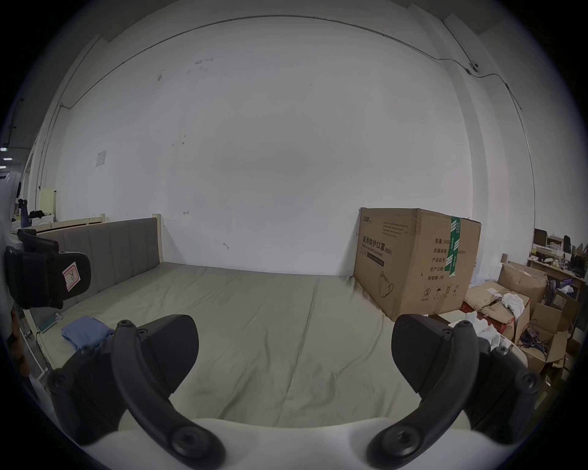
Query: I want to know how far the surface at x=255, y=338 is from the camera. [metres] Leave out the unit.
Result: 0.514
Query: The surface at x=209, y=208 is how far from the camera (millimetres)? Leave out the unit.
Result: 1123
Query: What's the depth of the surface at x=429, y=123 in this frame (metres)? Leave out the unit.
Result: 1.027
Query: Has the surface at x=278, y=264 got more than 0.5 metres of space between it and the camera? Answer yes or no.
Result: yes
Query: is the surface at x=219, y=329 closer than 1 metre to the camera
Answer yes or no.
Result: yes
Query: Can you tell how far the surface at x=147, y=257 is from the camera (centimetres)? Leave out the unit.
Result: 93.7
